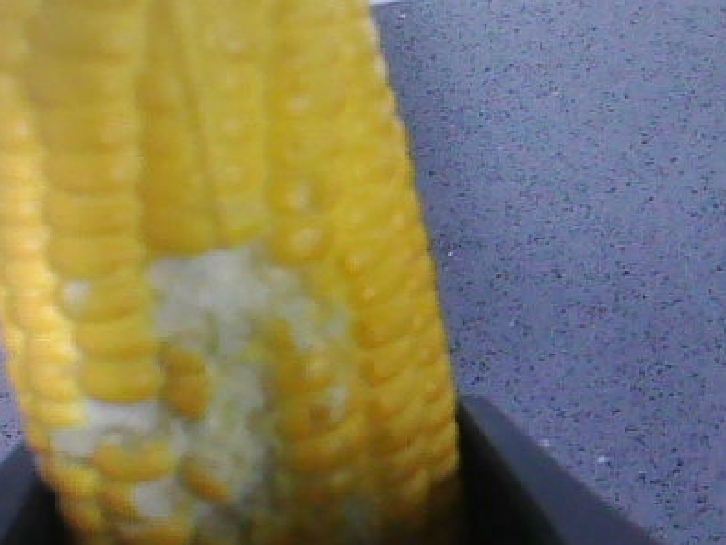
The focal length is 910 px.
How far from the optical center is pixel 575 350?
433 mm

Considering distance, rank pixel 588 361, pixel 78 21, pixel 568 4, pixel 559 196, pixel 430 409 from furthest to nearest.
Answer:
pixel 568 4, pixel 559 196, pixel 588 361, pixel 430 409, pixel 78 21

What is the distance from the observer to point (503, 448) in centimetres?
10.2

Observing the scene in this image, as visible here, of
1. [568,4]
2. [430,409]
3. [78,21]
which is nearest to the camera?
[78,21]

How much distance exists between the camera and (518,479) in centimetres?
9.6

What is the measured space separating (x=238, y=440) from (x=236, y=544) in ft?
0.037

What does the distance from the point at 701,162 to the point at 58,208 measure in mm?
436

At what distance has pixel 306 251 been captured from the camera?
0.088m

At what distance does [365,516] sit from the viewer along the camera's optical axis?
0.097m

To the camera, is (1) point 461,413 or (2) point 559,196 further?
(2) point 559,196

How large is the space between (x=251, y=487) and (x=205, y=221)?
28 mm

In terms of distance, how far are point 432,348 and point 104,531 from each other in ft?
0.129

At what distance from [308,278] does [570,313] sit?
0.366m

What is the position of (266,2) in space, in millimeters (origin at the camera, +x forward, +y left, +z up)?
(83, 9, 25)

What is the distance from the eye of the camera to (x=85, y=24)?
0.257 ft

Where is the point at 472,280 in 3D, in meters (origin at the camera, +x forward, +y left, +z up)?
(0.449, -0.053, -0.004)

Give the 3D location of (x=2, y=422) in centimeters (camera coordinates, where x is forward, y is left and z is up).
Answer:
(43.1, 17.5, -7.4)

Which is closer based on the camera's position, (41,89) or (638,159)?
(41,89)

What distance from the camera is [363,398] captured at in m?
0.094

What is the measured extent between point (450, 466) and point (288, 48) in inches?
1.96

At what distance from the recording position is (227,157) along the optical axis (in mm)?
84

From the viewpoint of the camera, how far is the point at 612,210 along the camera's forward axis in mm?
461

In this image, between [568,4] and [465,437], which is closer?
[465,437]
